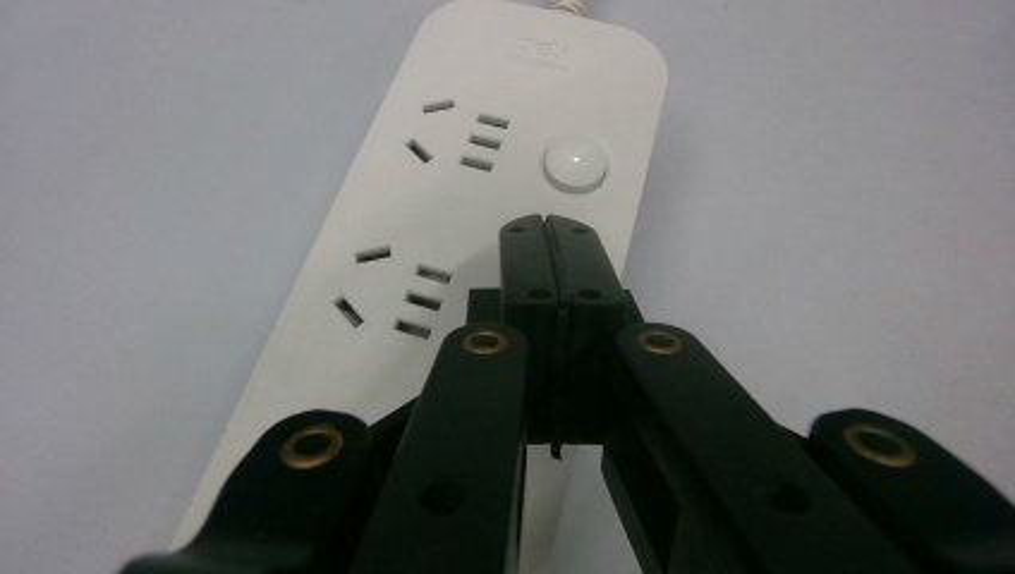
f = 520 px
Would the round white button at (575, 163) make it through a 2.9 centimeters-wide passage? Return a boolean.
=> true
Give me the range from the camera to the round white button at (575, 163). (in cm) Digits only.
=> 12.4
